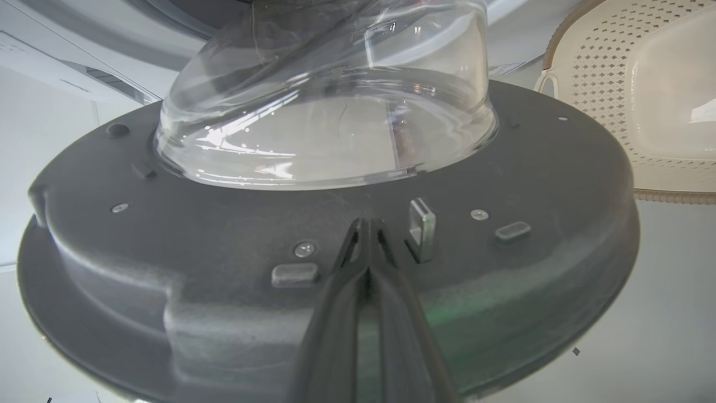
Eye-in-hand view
Tell me how far into the scene the spot at pixel (668, 283) sits, measured from the camera. Answer: 37.6 centimetres
